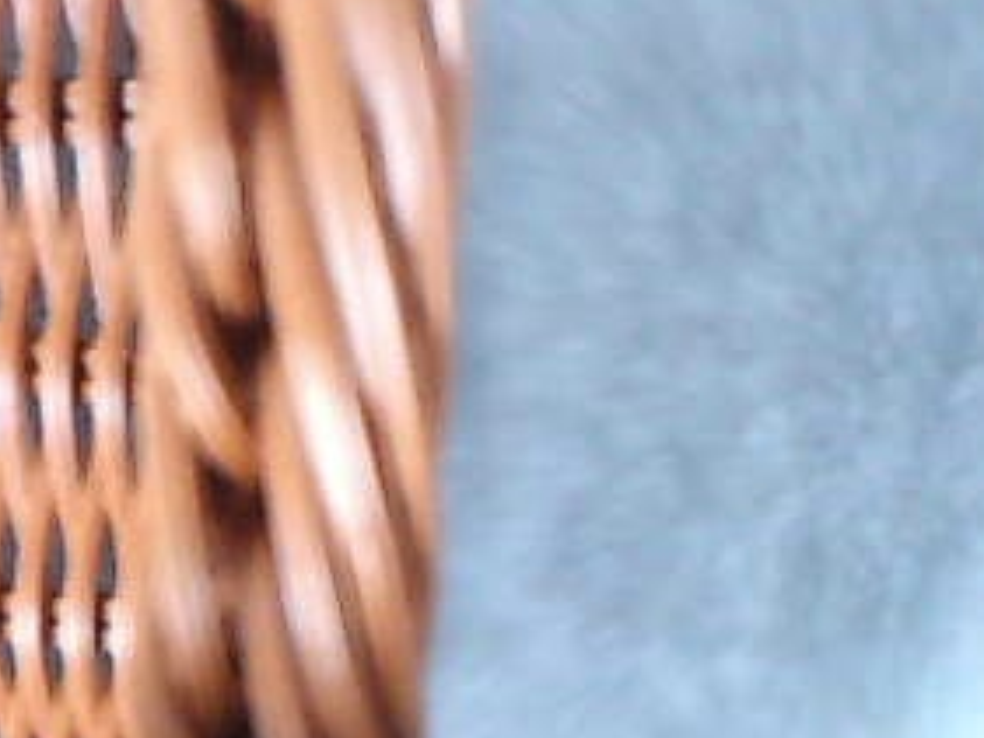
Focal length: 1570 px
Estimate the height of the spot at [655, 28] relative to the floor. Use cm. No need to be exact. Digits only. 0
